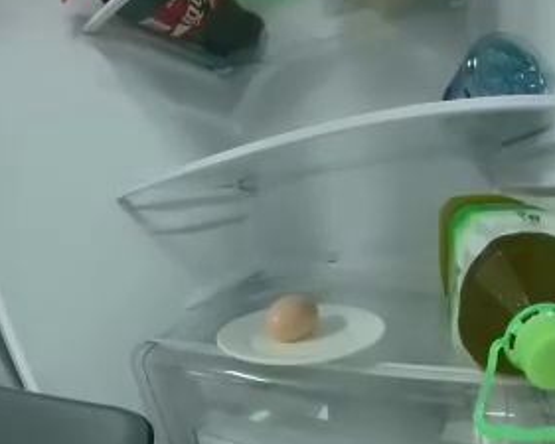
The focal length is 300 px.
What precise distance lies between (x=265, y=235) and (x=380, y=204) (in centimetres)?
19.8

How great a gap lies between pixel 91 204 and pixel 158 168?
4.33 inches

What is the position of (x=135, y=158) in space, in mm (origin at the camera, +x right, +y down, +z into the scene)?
(-159, -80, 331)

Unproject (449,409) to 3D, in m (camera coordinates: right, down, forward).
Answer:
(0.120, 0.113, 0.163)

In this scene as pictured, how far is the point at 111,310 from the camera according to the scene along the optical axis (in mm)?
264

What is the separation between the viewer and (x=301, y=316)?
0.250 metres

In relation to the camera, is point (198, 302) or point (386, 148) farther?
point (386, 148)

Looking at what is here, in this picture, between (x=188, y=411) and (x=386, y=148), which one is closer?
(x=188, y=411)

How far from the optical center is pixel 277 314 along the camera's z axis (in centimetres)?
25.1

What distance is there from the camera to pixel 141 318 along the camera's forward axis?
298 mm

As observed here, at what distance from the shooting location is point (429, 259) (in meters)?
0.434

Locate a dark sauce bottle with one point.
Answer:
[168,6]

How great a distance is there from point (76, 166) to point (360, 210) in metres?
0.386

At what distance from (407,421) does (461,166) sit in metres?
0.360

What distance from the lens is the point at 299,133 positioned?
0.210 m

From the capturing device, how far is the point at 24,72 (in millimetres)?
221

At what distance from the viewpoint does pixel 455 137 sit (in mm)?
412

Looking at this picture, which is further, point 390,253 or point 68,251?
point 390,253
